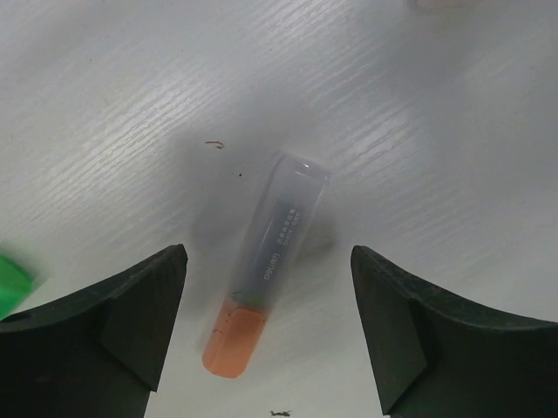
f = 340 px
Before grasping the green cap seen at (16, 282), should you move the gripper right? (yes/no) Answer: no
